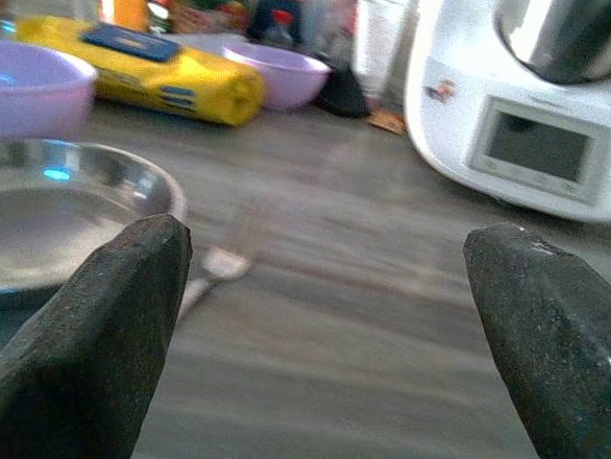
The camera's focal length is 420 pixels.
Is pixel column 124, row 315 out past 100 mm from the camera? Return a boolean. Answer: False
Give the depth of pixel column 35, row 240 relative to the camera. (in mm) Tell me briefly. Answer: About 224 mm from the camera.
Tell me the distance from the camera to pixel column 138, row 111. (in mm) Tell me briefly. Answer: Looks like 435 mm.
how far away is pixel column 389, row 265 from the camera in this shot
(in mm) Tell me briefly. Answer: Somewhere near 280 mm.
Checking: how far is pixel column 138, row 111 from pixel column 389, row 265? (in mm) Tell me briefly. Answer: ~314 mm
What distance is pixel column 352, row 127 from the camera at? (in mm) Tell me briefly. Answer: Maybe 547 mm.
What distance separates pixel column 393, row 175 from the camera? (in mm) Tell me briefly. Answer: 430 mm.
